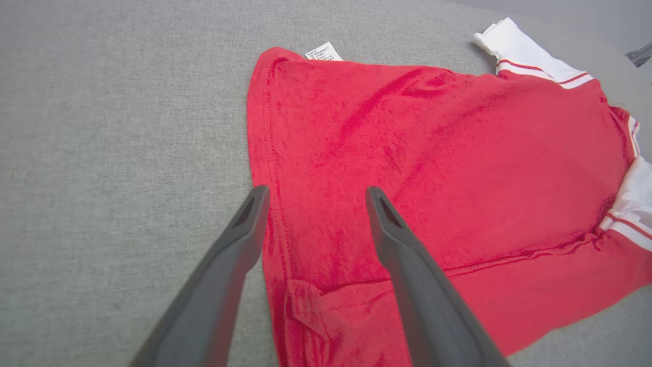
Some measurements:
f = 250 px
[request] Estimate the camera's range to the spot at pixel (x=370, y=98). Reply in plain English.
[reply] The spot at pixel (x=370, y=98) appears at a camera distance of 8.1 inches.
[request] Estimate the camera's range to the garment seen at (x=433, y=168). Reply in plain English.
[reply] The garment seen at (x=433, y=168) appears at a camera distance of 7.7 inches.
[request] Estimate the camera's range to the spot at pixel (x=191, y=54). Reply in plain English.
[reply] The spot at pixel (x=191, y=54) appears at a camera distance of 7.9 inches.
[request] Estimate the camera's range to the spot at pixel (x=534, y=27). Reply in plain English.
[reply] The spot at pixel (x=534, y=27) appears at a camera distance of 13.7 inches.
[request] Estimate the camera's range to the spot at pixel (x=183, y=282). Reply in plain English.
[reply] The spot at pixel (x=183, y=282) appears at a camera distance of 5.5 inches.
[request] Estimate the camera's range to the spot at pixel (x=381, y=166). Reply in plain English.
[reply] The spot at pixel (x=381, y=166) appears at a camera distance of 7.4 inches.
